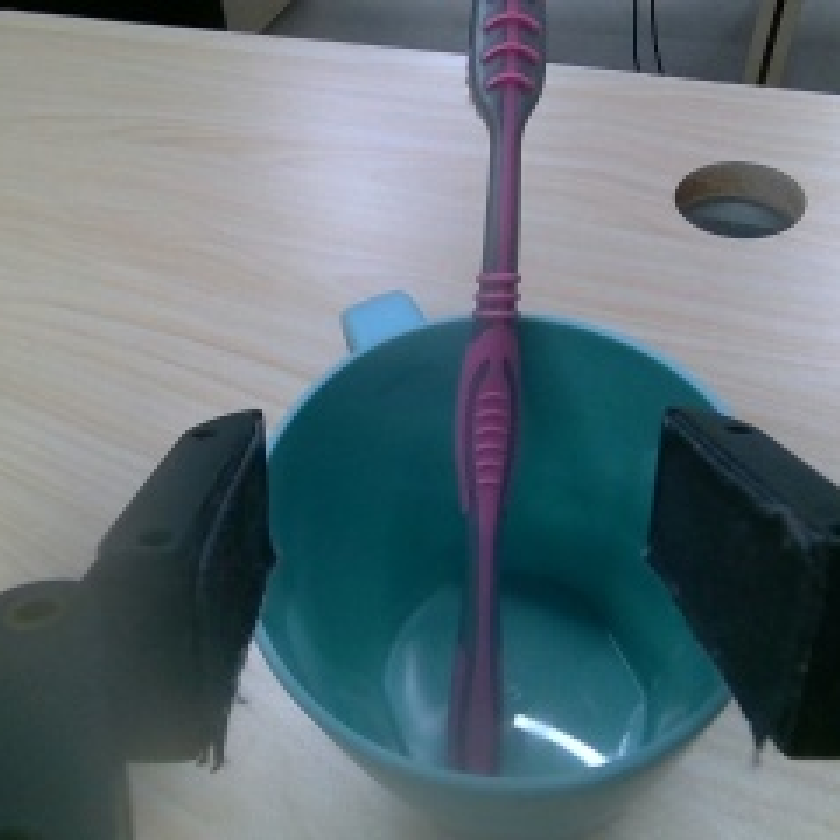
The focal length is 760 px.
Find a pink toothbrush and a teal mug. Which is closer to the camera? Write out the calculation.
Pink toothbrush: at (488, 383), depth ~ 14.8 cm
Teal mug: at (372, 547), depth ~ 17.9 cm
Depths: 14.8 < 17.9
Closer: pink toothbrush
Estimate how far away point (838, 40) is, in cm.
151.5
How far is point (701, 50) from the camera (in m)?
1.538
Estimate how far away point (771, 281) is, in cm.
27.9
